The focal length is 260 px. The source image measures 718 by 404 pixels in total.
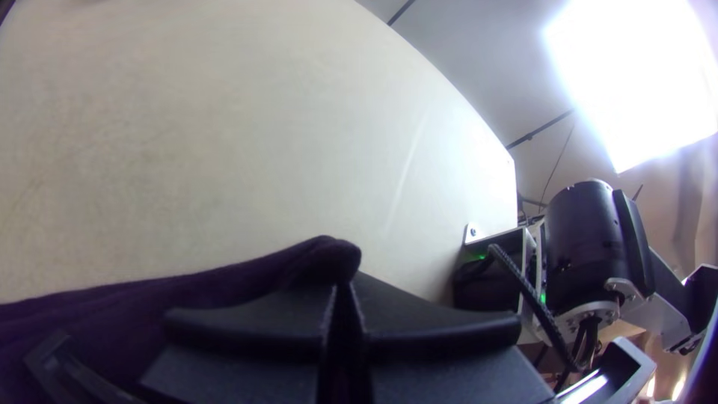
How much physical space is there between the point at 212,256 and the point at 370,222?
0.085 m

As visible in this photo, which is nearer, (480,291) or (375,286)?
(375,286)

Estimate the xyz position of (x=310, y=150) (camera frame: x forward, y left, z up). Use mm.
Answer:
(139, 17, 31)

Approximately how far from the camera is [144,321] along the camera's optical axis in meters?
0.072

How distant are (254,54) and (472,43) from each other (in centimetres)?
101.0

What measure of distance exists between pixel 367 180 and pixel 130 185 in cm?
12.8

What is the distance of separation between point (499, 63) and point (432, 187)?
101.3 cm

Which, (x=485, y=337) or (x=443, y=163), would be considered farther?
(x=443, y=163)

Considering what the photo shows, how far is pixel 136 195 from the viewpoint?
0.085m

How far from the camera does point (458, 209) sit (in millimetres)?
196

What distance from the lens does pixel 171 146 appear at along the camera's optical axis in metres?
0.099

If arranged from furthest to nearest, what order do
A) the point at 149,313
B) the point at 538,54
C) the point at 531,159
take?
the point at 531,159, the point at 538,54, the point at 149,313

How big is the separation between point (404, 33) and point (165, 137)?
1.045 metres

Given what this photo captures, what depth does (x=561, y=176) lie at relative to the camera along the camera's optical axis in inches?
40.78

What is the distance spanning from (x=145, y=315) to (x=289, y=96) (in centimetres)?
13.7

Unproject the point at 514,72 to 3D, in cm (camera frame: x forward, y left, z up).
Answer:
(78.8, -72.2, 56.2)

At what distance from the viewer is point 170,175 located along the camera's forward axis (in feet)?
0.314

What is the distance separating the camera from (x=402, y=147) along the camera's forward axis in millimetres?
181

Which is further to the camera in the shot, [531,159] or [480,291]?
[531,159]

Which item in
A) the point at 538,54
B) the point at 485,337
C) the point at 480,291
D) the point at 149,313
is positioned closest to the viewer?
the point at 485,337

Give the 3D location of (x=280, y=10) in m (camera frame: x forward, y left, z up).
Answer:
(0.168, 0.052, 0.168)

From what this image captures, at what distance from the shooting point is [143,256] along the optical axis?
8.0cm

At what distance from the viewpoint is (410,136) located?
192 mm
